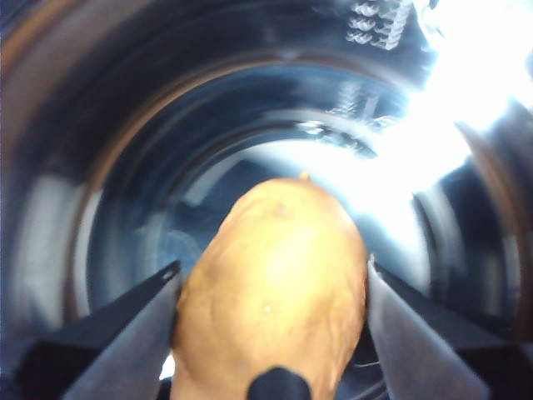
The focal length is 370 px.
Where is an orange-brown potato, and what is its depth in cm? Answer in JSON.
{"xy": [272, 296], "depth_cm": 10.3}
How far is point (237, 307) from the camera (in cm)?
10.4
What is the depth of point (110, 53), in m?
0.14
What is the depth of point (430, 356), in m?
0.10
